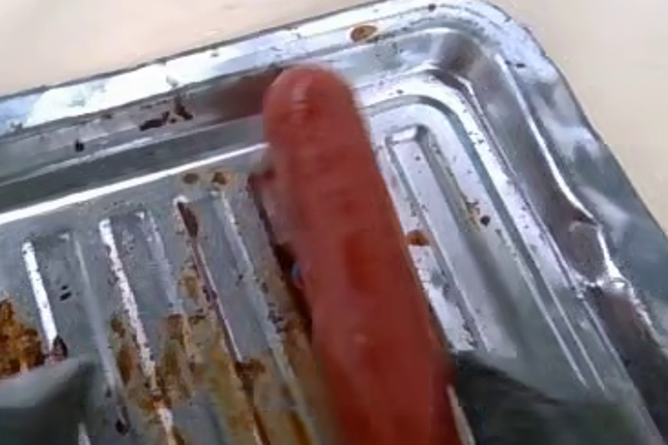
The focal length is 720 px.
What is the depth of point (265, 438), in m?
0.113
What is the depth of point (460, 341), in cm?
12.8
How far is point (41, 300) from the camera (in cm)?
11.9
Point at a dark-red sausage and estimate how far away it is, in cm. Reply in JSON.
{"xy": [382, 354], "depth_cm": 9.8}
